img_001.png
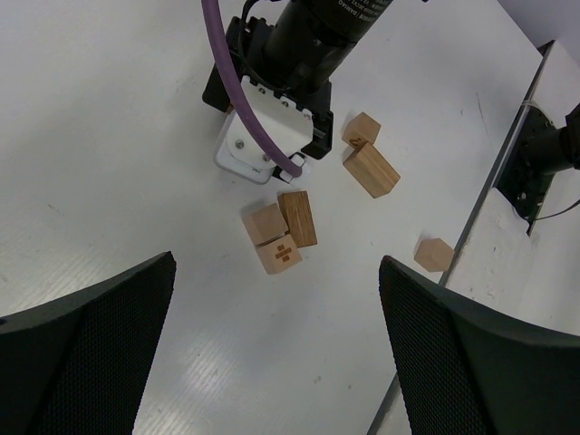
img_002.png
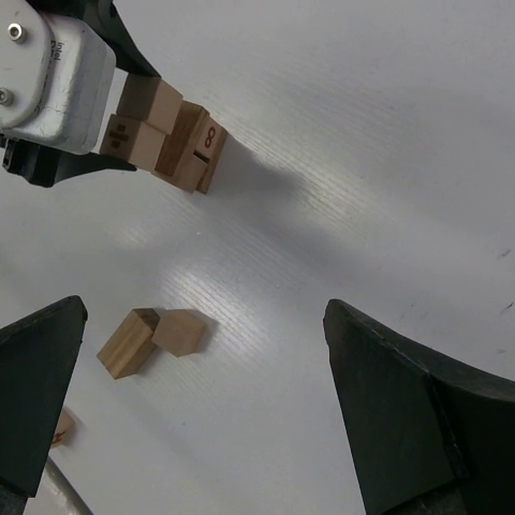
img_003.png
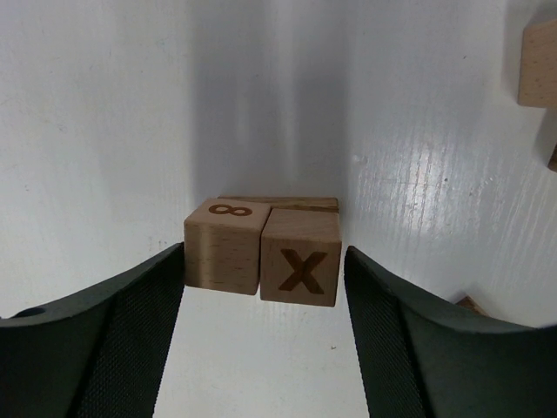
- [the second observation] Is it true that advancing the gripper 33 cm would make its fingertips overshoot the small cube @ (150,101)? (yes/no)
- Yes
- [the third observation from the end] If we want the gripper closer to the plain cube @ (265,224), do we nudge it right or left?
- Left
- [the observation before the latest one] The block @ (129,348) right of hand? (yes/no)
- No
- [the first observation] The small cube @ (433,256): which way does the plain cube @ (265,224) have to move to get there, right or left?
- Right
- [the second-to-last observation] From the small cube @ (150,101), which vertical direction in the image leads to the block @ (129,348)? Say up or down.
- Down
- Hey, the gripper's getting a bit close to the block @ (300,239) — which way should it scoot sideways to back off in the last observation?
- Left
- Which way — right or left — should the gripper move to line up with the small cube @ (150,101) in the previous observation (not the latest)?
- Left
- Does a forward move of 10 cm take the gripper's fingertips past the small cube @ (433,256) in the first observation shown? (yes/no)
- No
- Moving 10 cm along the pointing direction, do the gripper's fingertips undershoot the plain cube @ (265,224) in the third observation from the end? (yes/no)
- Yes
